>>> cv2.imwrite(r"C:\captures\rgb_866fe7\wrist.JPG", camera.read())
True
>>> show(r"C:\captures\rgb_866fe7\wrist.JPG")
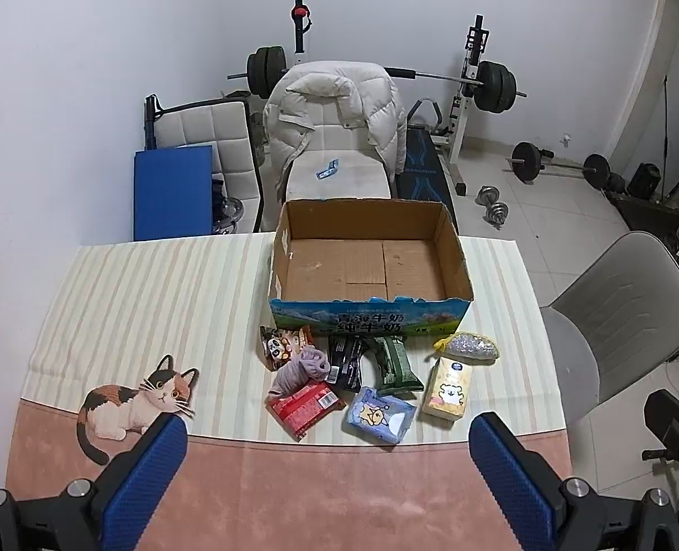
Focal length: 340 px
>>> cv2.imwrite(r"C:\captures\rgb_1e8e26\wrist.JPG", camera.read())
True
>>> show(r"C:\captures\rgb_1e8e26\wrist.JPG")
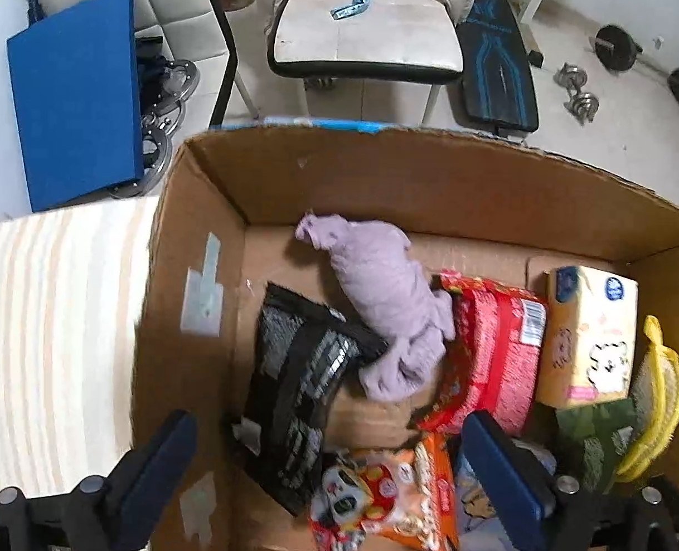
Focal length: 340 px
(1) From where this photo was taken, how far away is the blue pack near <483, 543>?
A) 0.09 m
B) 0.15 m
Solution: B
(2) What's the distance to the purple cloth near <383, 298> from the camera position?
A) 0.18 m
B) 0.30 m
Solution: A
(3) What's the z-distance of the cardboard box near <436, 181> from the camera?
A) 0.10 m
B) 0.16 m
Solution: B
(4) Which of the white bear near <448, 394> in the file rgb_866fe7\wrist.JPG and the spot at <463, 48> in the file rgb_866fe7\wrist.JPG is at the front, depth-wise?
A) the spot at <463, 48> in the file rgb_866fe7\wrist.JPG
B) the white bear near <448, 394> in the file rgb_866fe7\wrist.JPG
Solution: B
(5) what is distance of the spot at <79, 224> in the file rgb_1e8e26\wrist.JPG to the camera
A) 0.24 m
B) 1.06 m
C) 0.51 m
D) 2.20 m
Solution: A
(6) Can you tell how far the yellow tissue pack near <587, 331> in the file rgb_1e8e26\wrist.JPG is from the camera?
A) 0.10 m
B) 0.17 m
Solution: B
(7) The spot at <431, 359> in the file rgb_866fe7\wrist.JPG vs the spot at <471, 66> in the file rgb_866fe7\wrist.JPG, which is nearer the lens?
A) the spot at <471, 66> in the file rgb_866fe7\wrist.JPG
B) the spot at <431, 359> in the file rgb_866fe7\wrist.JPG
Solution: B
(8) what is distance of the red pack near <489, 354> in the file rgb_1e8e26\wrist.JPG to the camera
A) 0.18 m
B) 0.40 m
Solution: A
